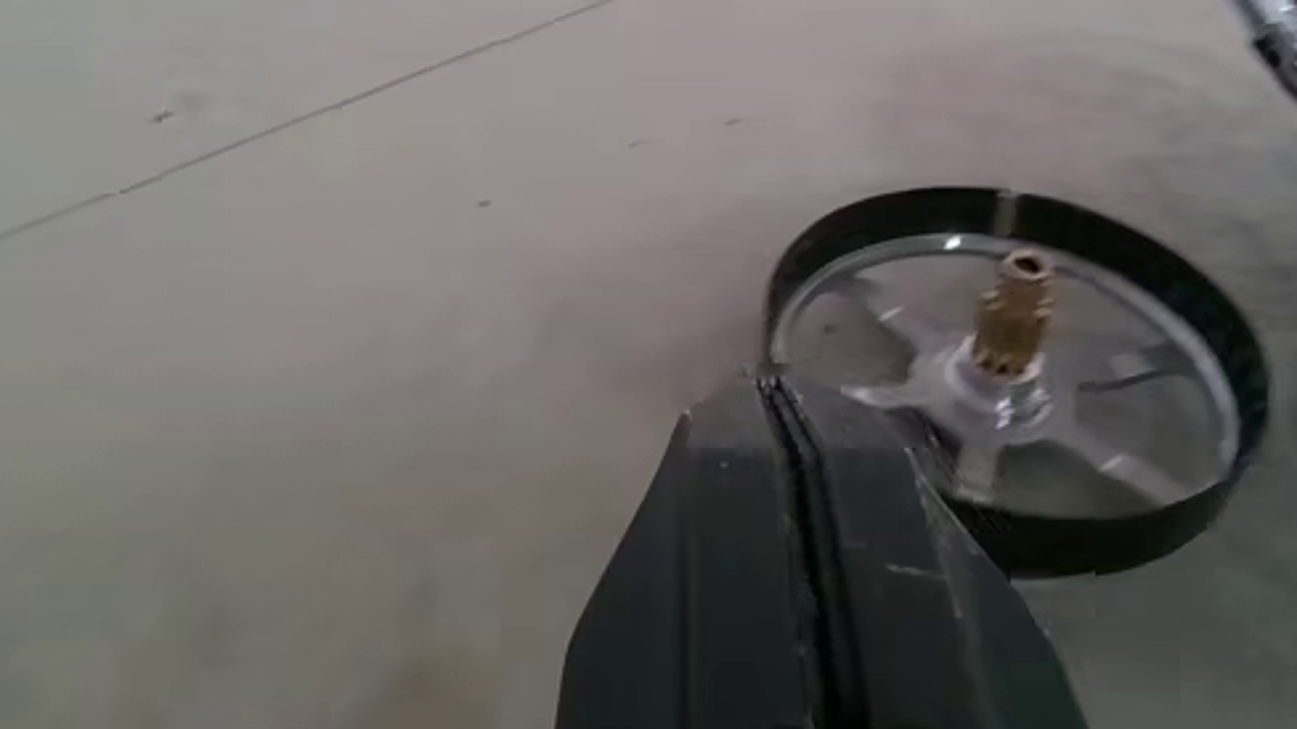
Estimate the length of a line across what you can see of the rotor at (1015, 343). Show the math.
Real span ≈ 8.7 cm
Endpoints: (858, 205), (1210, 515)
Span in pixels = √((1210 - 858)² + (515 - 205)²) = 469 px
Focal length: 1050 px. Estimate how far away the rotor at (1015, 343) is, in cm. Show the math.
Distance = focal length · real span / span in pixels = 1050 · 8.7 / 469 = 19.5 cm
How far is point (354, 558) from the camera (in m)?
0.17
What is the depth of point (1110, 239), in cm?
20.7
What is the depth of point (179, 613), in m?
0.16
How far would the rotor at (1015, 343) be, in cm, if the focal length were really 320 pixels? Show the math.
Distance = focal length · real span / span in pixels = 320 · 8.7 / 469 = 5.9 cm
